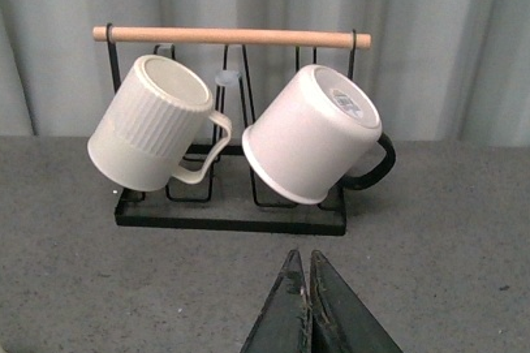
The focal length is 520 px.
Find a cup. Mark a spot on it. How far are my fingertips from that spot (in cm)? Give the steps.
Where the fingertips would meet: pixel (290, 263), depth ≈ 10.0 cm
Cup: pixel (319, 127), depth ≈ 40.2 cm
Ahead = object depth − fingertip depth = 40.2 − 10.0 = 30.2 cm
Right of the fingertips ≈ 4.6 cm
Down from the fingertips ≈ -3.8 cm
Straight-line distance = √(ahead² + right² + down²) = √(30.2² + 4.6² + (-3.8)²) = 30.8 cm
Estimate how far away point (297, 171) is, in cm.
42.3
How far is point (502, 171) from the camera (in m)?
0.593
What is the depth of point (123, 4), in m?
0.555
